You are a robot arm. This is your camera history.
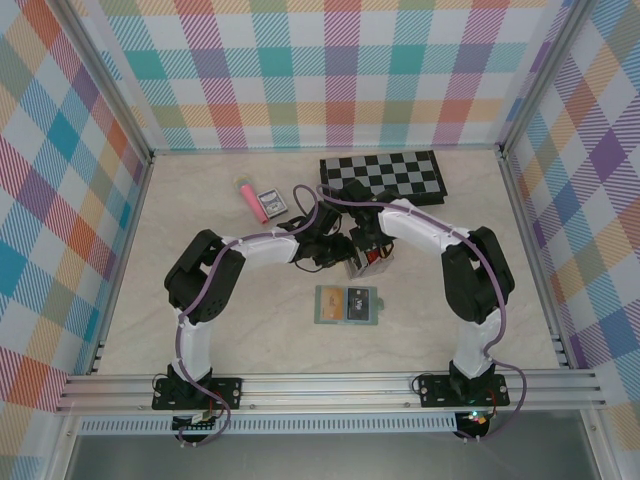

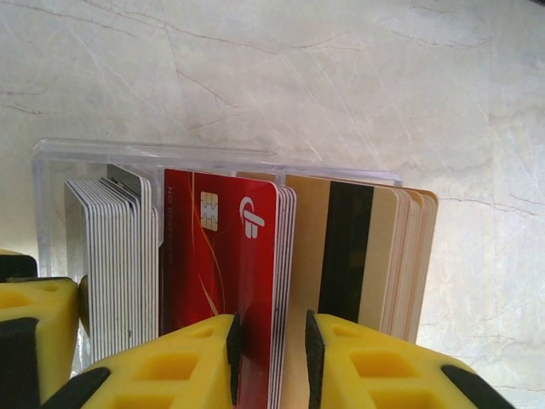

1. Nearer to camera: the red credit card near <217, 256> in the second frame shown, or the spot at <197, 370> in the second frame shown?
spot at <197, 370> in the second frame shown
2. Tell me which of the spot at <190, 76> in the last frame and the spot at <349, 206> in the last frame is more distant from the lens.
spot at <190, 76> in the last frame
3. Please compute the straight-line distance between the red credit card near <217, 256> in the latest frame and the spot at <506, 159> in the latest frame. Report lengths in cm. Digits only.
16.8
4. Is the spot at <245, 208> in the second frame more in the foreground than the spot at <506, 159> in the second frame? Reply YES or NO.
YES
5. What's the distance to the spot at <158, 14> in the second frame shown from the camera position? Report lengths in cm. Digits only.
12.9
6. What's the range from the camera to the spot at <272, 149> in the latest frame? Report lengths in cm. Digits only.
14.9
